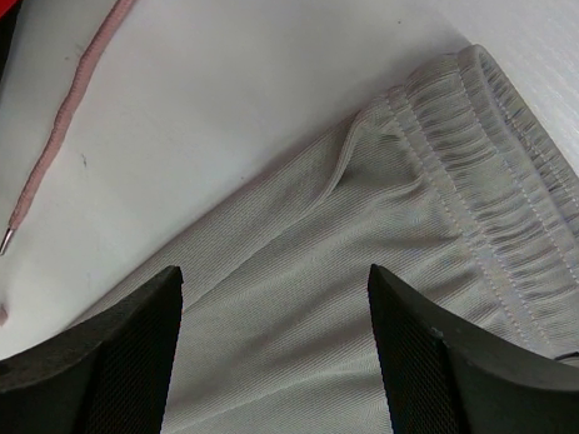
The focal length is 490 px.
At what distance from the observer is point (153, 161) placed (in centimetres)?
20.8

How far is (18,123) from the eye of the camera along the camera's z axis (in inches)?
8.39

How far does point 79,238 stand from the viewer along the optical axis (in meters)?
0.22

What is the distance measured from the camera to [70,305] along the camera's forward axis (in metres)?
0.23

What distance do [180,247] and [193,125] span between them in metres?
0.05

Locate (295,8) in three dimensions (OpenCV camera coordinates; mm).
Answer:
(2, -79, 182)

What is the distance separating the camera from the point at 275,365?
0.22 m

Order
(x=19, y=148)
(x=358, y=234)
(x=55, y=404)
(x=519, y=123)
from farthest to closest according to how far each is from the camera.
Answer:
1. (x=19, y=148)
2. (x=358, y=234)
3. (x=519, y=123)
4. (x=55, y=404)

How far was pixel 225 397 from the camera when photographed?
228 millimetres

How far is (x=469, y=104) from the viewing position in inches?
6.62

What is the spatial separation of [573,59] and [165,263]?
7.03 inches

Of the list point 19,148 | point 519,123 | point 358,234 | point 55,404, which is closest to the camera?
point 55,404

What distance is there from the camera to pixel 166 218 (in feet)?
0.70

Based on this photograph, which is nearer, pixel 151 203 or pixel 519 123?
pixel 519 123

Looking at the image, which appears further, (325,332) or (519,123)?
(325,332)

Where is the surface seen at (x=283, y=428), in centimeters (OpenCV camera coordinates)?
(-0.3, 9.8, 22.8)

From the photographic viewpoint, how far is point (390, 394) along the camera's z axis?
12.5 cm

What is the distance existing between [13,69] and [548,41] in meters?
0.21

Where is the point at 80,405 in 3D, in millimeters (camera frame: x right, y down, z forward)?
(-32, 29, 73)

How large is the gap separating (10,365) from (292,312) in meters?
0.14

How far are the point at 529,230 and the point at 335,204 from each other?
0.07 meters

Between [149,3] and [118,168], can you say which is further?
[118,168]

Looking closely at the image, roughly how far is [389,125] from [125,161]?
0.369 ft
